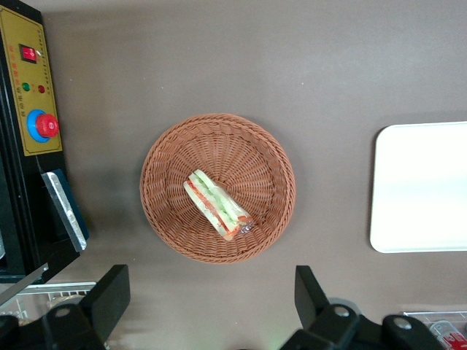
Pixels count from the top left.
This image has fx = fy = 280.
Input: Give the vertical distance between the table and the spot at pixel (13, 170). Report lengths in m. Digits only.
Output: 0.134
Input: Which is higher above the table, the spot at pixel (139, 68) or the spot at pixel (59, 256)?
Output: spot at pixel (59, 256)
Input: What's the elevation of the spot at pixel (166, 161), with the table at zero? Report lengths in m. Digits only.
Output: 0.020
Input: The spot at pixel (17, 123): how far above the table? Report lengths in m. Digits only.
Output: 0.115
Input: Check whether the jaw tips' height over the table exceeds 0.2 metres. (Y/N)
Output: Y.
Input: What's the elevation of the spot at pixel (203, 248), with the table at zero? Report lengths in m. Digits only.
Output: 0.036
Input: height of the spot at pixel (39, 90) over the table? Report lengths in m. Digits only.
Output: 0.051
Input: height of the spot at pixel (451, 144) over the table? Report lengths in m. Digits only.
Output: 0.000
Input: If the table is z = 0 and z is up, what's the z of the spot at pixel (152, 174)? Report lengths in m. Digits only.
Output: 0.043
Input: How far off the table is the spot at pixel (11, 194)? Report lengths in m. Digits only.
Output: 0.145
